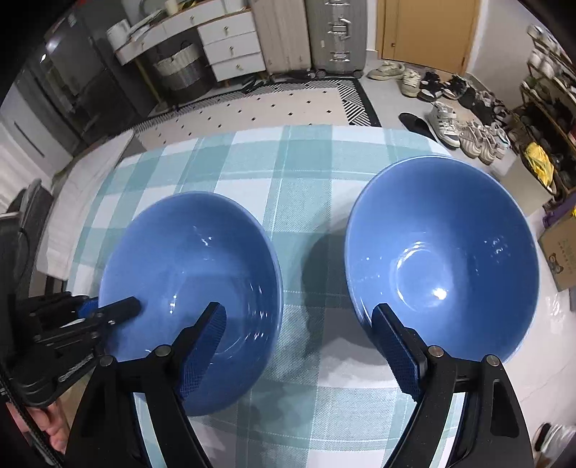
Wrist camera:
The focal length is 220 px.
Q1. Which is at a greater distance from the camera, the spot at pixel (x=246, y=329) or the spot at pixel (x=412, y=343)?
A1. the spot at pixel (x=246, y=329)

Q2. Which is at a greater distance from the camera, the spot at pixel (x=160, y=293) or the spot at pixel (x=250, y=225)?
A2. the spot at pixel (x=160, y=293)

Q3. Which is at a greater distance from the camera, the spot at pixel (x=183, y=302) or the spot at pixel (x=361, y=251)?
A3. the spot at pixel (x=183, y=302)

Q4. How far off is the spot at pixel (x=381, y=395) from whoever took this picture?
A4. 16.3 centimetres

